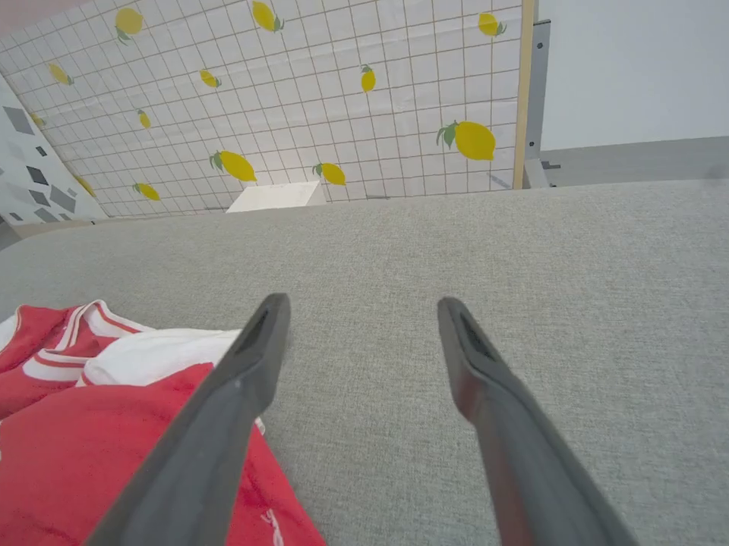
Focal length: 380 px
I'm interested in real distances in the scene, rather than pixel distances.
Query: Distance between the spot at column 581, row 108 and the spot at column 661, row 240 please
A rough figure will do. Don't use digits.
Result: Seventy-seven centimetres
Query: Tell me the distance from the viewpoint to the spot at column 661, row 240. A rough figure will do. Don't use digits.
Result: Twenty-seven centimetres
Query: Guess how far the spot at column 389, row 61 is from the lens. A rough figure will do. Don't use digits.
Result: Seventy-three centimetres
